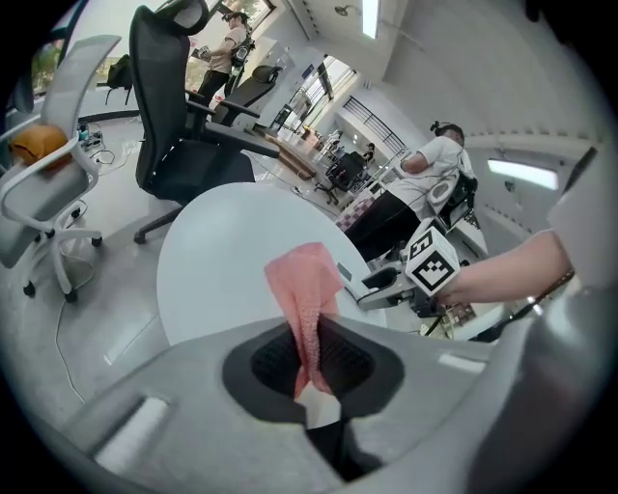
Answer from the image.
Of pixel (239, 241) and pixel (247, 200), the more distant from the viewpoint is pixel (247, 200).
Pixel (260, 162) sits 2194 mm from the camera.
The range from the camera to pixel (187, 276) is 138 mm.
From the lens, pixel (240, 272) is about 189 mm away.
